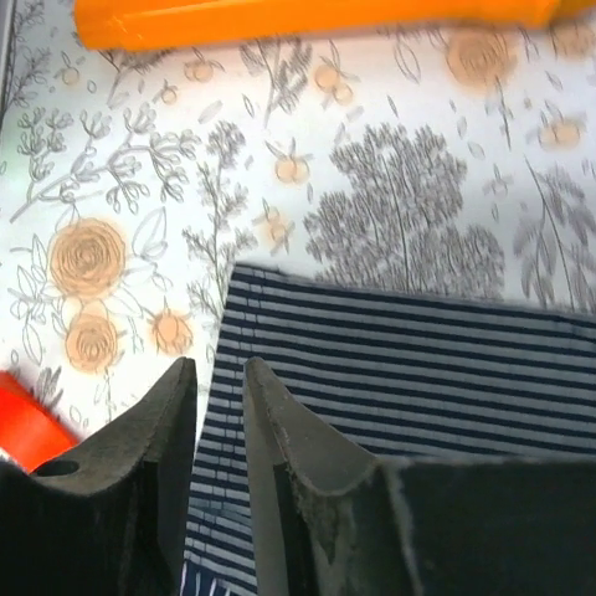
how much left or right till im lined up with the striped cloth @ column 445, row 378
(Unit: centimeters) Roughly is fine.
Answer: Right 9 centimetres
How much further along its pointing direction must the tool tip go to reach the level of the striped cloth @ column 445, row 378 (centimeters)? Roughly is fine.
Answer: About 4 centimetres
